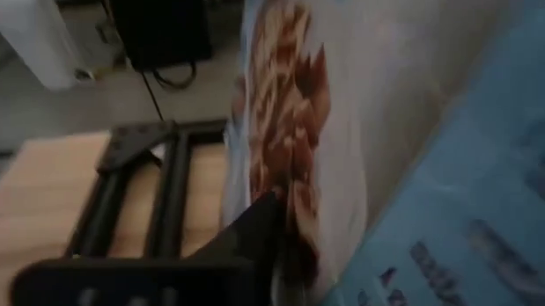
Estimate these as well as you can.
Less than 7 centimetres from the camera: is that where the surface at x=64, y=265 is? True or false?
True.

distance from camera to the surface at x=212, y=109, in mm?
I'd say 1660 millimetres.

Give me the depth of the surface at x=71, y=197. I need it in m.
It's about 0.219 metres away.

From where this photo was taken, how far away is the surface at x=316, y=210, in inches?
It's roughly 3.3 inches from the lens.

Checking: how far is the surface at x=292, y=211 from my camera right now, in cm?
It's about 9.4 centimetres away.

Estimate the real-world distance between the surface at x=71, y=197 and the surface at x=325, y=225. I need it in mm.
220 millimetres or so.

